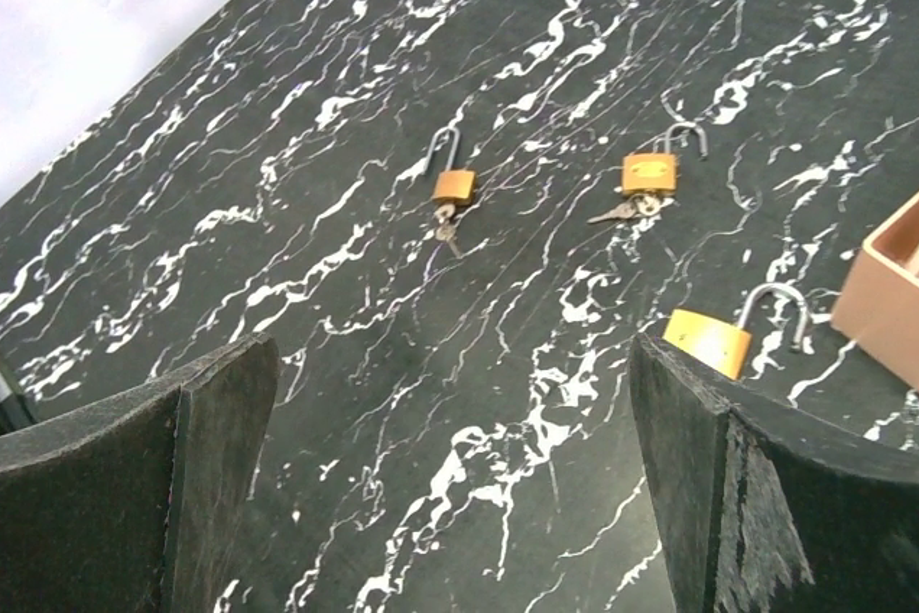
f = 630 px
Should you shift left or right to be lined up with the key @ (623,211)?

right

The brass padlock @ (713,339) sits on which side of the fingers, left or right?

right

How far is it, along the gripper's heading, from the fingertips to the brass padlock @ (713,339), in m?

0.12 m

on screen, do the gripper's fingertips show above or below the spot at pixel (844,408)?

above

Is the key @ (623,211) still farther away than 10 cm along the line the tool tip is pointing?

yes

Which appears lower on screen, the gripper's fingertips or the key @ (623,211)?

the gripper's fingertips

